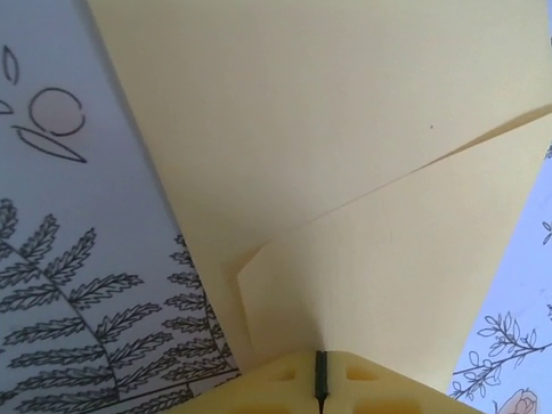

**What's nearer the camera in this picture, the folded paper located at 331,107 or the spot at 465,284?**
The folded paper located at 331,107, it seems.

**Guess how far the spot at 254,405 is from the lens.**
The camera is 0.070 m from the spot at 254,405.

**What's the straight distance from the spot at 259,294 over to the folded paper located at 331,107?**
The distance is about 0.039 m.

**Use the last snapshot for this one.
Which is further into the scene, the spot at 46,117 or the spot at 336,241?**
I think the spot at 336,241.

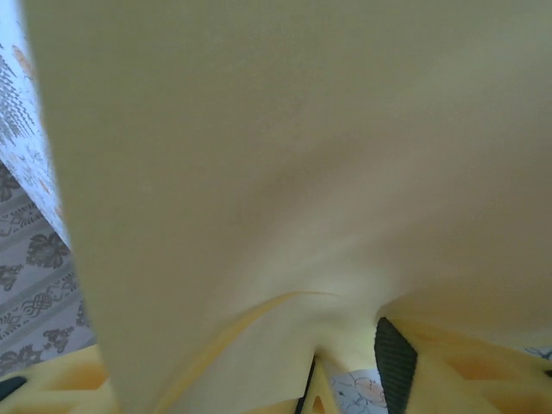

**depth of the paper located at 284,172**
Somewhere near 0.098 m.

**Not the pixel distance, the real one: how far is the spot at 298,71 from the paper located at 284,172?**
approx 0.030 m

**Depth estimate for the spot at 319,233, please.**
Approximately 0.104 m.

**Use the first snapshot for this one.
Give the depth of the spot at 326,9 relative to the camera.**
0.082 m, roughly.

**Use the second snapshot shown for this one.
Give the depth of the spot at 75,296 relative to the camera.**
I'd say 0.620 m.

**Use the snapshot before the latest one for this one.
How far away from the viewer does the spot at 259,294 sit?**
0.087 m or so.

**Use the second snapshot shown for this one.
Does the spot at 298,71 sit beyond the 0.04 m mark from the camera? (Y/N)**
Y.

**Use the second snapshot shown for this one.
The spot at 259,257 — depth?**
0.108 m, roughly.

